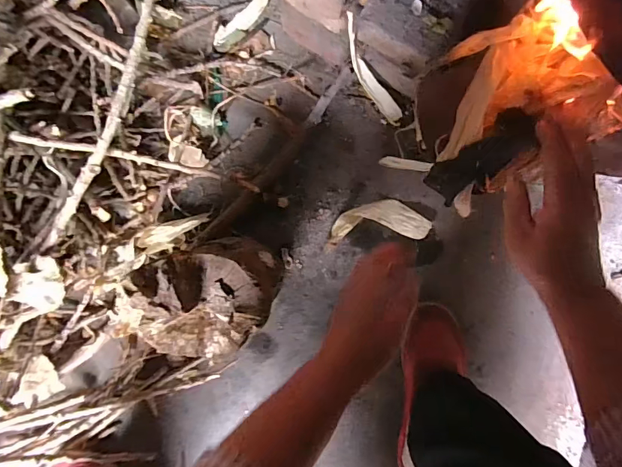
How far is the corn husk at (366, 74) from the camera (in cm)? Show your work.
Endpoints: (346, 17), (399, 124)
Actual size ~ 17.8 cm
Apparent size = sqrt((399 - 346)**2 + (124 - 17)**2) = 119 px
Focal length ~ 420 px
Distance = focal length * actual size / apparent size = 420 * 17.8 / 119 = 62.8 cm
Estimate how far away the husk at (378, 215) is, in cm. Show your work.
Endpoints: (331, 228), (433, 223)
Actual size ~ 15.6 cm
Apparent size = sqrt((433 - 331)**2 + (228 - 223)**2) = 102 px
Distance = focal length * actual size / apparent size = 420 * 15.6 / 102 = 64.2 cm
